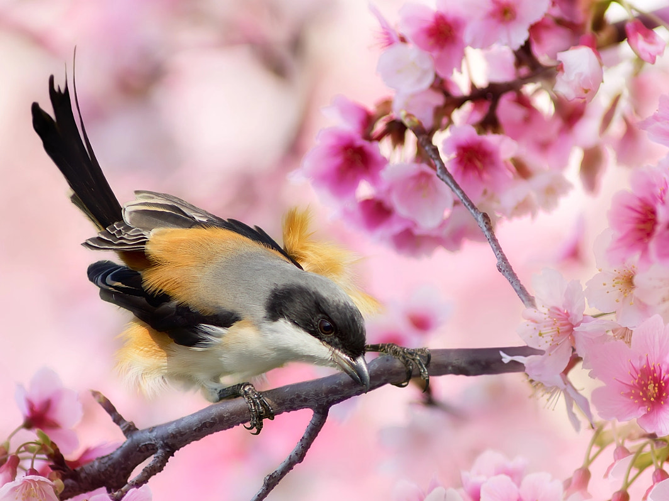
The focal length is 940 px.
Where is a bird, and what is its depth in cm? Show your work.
Position in the image: (213, 284)
Opposite edges: (31, 118), (427, 380)
Size in pixels = √((427 − 31)² + (380 − 118)²) = 475 px
Actual size ≈ 20.5 cm
Depth = focal length × actual size / size in pixels = 940 × 20.5 / 475 = 40.6 cm
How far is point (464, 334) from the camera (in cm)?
44.2
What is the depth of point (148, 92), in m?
0.42
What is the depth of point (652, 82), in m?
0.41
